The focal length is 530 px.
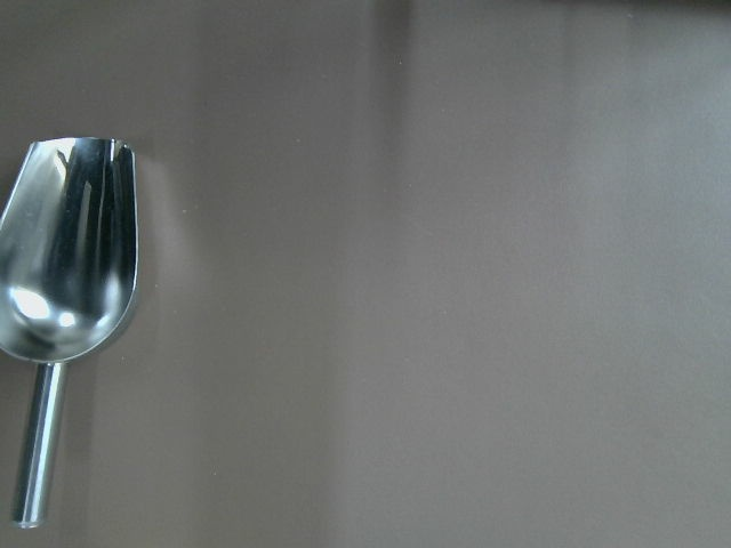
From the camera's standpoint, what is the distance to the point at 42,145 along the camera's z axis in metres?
0.341

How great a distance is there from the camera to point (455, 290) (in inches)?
13.41

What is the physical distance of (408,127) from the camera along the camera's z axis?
34.3 cm

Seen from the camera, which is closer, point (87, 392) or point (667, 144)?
point (667, 144)

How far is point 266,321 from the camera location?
34.8 centimetres

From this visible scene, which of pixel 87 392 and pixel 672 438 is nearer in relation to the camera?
pixel 672 438

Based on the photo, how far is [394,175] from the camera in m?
0.343

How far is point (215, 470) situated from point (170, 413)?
4.8 cm

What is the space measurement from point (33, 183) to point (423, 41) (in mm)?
269

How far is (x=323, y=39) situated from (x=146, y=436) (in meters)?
0.288

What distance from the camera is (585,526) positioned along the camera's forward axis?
336 mm

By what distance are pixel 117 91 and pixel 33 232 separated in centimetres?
10.7

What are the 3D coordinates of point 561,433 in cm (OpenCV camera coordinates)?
(12.4, 10.3, 33.7)

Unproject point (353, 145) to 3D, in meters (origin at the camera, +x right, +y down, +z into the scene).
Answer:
(-0.009, -0.083, 0.345)

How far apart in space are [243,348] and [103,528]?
155 millimetres

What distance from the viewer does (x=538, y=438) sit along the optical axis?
0.338m

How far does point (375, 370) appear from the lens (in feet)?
1.127

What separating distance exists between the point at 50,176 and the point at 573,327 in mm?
351

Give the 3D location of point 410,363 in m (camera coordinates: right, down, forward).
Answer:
(0.028, 0.059, 0.342)

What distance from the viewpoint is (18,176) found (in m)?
0.327
